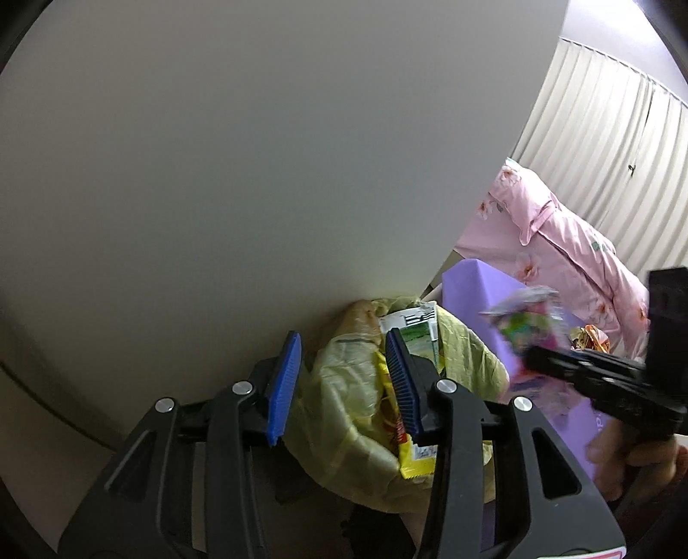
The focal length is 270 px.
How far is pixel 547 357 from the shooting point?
0.13m

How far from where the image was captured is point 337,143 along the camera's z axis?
0.15 m

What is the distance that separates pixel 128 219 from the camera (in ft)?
0.40

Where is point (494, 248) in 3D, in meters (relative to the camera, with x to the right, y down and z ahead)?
(0.578, -0.102, 0.879)

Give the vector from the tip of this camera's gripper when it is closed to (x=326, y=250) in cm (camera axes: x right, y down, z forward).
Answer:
(-1.1, -5.4, 7.5)

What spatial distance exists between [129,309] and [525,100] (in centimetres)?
39.0

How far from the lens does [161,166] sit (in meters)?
0.11

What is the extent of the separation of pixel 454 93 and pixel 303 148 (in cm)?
11.3

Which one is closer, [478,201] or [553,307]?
[553,307]

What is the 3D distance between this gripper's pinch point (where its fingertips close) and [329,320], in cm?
14.8

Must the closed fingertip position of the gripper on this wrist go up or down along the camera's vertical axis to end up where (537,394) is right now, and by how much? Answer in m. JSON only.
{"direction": "down", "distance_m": 0.053}

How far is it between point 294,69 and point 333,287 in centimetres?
18.2

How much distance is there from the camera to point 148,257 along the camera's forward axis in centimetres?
14.8

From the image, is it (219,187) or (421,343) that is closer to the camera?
(219,187)

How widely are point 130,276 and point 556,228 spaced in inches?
40.22

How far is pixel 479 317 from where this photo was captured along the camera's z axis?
1.227ft

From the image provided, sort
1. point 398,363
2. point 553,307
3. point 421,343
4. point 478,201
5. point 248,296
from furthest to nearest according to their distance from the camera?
point 421,343
point 478,201
point 248,296
point 553,307
point 398,363

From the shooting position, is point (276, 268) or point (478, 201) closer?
point (276, 268)

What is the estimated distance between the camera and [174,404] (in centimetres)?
6.3

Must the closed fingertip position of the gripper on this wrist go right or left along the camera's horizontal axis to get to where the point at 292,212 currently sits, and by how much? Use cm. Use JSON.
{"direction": "left", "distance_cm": 3.2}

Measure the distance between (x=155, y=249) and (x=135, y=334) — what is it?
10.9 centimetres

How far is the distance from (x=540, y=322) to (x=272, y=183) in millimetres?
208

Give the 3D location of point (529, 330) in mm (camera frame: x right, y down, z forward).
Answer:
(139, 41, 157)

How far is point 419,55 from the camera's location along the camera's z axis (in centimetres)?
11.4

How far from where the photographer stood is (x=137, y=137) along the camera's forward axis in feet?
0.31

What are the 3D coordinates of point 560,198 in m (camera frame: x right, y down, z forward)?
(2.183, -0.769, 1.875)

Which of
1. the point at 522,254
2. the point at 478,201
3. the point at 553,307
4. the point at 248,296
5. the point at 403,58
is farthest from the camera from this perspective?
the point at 522,254
